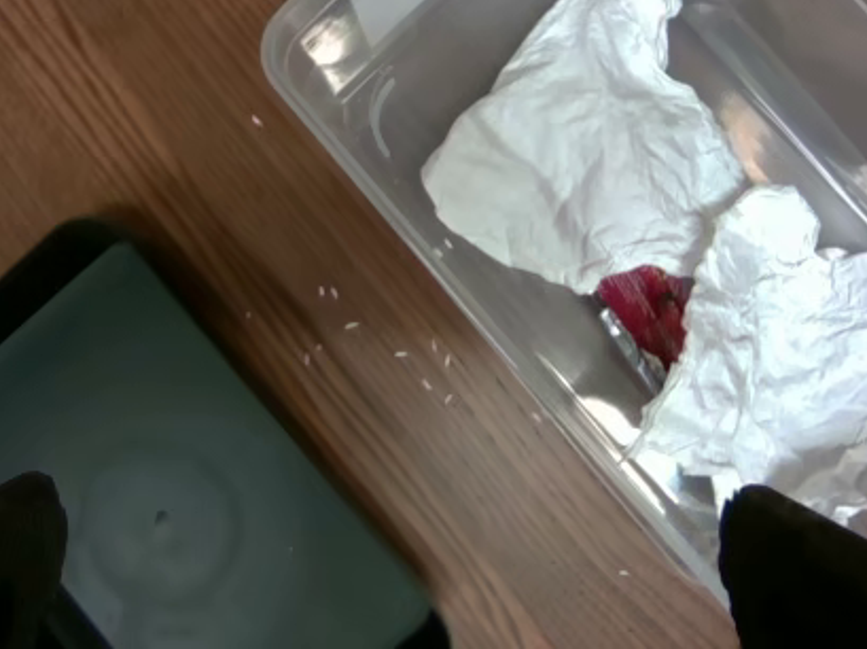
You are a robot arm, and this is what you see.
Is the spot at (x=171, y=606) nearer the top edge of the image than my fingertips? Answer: no
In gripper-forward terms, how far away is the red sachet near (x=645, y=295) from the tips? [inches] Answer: 7.9 inches
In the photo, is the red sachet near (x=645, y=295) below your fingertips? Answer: no
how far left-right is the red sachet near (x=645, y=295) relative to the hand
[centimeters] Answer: 11.2 centimeters to the right
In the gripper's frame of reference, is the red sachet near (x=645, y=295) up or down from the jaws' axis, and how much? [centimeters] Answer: 7.4 centimeters down
